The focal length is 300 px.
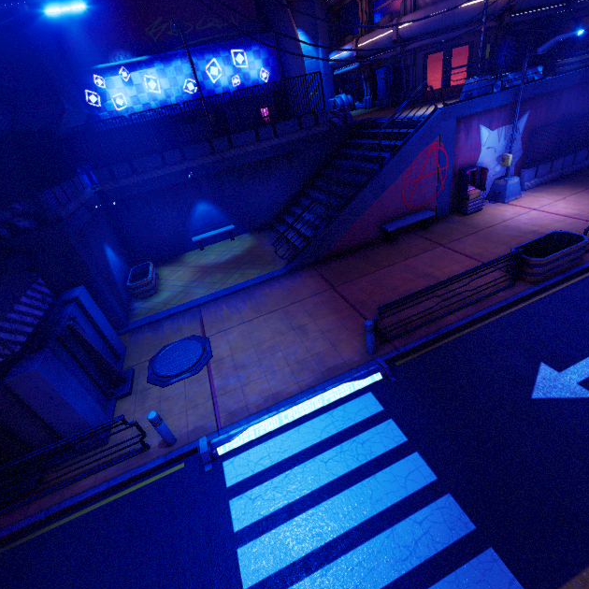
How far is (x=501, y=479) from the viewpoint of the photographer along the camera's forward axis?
5315 mm

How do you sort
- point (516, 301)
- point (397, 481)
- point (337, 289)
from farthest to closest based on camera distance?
point (337, 289), point (516, 301), point (397, 481)

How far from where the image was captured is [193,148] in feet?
50.0

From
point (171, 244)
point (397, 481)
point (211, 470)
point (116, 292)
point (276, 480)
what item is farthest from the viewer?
point (171, 244)

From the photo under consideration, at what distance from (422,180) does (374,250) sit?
375cm

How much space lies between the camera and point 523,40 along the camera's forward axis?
18.8 m

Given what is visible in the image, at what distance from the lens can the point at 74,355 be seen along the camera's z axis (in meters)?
7.64

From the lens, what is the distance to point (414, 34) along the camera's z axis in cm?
1796

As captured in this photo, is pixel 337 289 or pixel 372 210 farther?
pixel 372 210

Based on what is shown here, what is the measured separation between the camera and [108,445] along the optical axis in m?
7.41

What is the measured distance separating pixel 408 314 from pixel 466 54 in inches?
757

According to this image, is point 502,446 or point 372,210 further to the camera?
point 372,210

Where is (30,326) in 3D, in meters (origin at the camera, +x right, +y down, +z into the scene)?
(-6.26, 0.76, 7.12)

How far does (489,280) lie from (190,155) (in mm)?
14562

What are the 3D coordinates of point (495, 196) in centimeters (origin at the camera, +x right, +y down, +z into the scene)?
(985, -481, 1465)

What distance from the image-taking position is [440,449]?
594 centimetres

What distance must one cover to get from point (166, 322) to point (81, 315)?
3.13m

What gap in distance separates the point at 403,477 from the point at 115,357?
9.20 metres

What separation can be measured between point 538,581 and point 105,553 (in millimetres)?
7191

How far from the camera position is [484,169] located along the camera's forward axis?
13483mm

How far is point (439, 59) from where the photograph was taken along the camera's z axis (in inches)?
746

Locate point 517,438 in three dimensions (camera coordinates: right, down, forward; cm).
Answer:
(434, 281, 581)

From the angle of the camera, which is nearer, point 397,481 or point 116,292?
point 397,481
